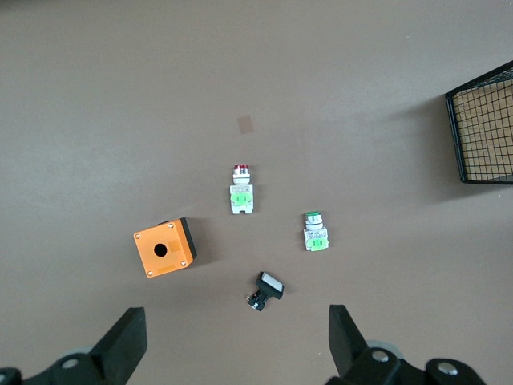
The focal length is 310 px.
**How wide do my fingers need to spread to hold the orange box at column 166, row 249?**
0.086 metres, roughly.

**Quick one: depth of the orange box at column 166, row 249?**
About 0.510 metres from the camera.

